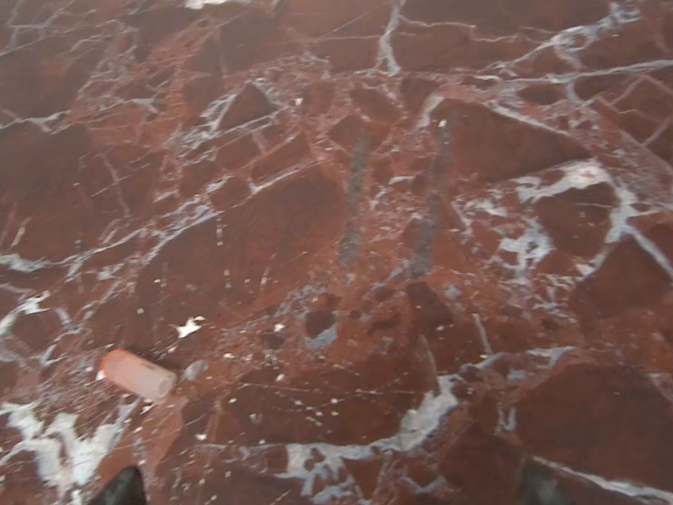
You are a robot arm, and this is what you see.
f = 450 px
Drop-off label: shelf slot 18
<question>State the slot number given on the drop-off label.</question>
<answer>The drop-off label gives slot 18.</answer>
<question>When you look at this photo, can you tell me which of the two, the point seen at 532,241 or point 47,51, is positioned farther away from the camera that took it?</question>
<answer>Point 47,51</answer>
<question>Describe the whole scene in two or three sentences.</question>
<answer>A dark reddish-brown, marble-like surface with white and grey veins fills the view. A small, pinkish-orange cylindrical object lies on it toward the lower left. Dark, blurry shapes, probably the gripper's fingertips, show at the bottom edge.</answer>
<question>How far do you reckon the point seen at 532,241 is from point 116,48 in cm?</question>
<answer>36.3 centimeters</answer>
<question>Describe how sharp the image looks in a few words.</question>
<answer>Soft and slightly blurry.</answer>
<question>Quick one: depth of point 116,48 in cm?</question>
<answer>38.1 centimeters</answer>
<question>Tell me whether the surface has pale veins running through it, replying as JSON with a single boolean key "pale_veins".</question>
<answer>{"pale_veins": true}</answer>
